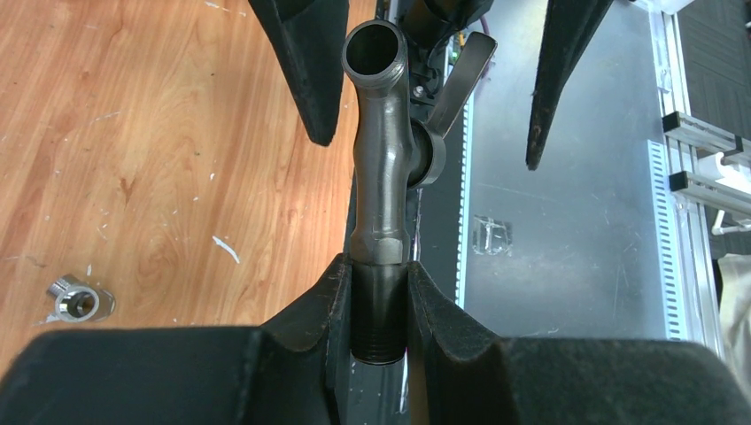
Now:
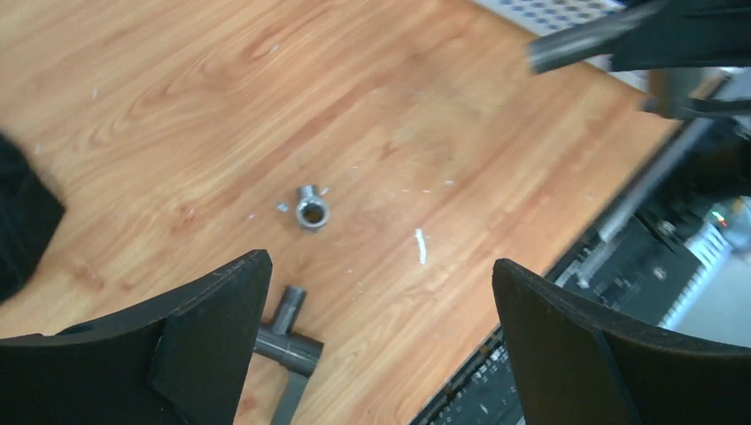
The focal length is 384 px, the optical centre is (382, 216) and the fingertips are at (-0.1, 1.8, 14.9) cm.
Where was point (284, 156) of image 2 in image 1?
[12, 267]
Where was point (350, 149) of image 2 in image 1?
[85, 212]
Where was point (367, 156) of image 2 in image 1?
[110, 206]
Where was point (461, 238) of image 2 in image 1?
[260, 216]
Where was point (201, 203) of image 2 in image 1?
out of view
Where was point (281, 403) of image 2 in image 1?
out of view
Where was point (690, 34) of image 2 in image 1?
out of view
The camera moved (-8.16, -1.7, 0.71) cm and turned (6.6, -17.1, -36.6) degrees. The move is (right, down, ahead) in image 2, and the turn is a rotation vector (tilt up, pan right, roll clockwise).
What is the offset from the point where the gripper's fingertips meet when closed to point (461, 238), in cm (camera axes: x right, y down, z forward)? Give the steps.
In image 1: (260, 216)
Lens distortion: small
Without the rotation = (260, 216) rotated by (-6.6, 17.1, 36.6) degrees = (381, 222)
Disparity in x = 381 - 461 = -80 px
Pixels from centre = 381 - 382 = -1 px
Depth = (focal length · move right - pixels from centre · move ahead) / disparity = (384 · (-8.16) - (-1) · 0.71) / (-80) = (-3133.44 - (-0.71)) / (-80) = -3132.73 / (-80) = 39.2 cm
Right of the camera = (x - centre x) · depth / focal length = (461 - 382) · 39.2 / 384 = 8.1 cm
Down from the camera = (y - centre y) · depth / focal length = (238 - 216) · 39.2 / 384 = 2.2 cm
Offset = (right, down, depth) - fingertips = (8.1, 2.2, 39.2) - (-0.1, 1.8, 14.9) = (8.2, 0.4, 24.3) cm
Would the fingertips close on that exact spot? no
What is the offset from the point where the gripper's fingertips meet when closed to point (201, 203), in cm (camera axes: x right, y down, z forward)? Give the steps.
In image 1: out of view, so can't triangulate
Depth by eye ≈ 33.9 cm
Right of the camera = (x - centre x) · depth / focal length = (201 - 382) · 33.9 / 384 = -16.0 cm
Down from the camera = (y - centre y) · depth / focal length = (203 - 216) · 33.9 / 384 = -1.1 cm
Offset = (right, down, depth) - fingertips = (-16.0, -1.1, 33.9) - (-0.1, 1.8, 14.9) = (-15.9, -2.9, 19.0) cm
Would the fingertips close on that exact spot? no
